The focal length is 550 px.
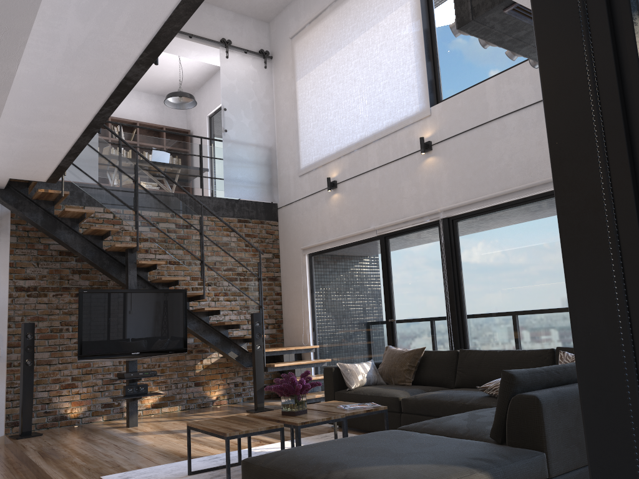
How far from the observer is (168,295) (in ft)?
21.1

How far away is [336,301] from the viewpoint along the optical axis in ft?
24.5

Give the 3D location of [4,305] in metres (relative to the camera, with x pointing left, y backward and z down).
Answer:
(3.58, -6.29, 0.65)

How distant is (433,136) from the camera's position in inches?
239

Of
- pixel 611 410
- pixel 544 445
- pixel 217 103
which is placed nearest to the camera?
pixel 611 410

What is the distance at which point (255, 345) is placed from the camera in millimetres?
6846

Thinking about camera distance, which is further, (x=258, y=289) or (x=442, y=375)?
(x=258, y=289)

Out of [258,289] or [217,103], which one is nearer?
[258,289]

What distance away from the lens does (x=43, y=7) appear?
2868 mm

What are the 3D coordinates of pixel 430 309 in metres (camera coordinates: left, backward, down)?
(-1.22, -6.10, 0.68)

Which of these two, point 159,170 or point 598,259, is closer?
point 598,259

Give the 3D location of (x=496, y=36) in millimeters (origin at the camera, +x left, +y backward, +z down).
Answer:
(-970, -3035, -1161)

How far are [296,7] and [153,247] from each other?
4249mm

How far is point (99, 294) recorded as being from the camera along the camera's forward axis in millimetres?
5989

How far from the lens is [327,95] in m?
7.69

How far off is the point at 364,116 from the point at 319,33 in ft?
5.79

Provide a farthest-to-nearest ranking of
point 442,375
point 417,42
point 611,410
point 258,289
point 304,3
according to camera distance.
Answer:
1. point 304,3
2. point 258,289
3. point 417,42
4. point 442,375
5. point 611,410

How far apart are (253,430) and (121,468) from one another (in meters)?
1.41

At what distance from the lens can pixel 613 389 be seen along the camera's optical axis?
2.93 ft

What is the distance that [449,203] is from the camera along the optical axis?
19.1 ft

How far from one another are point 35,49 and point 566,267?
3.34 m

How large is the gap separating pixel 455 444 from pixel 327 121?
575 centimetres

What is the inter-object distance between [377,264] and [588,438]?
5.90 meters
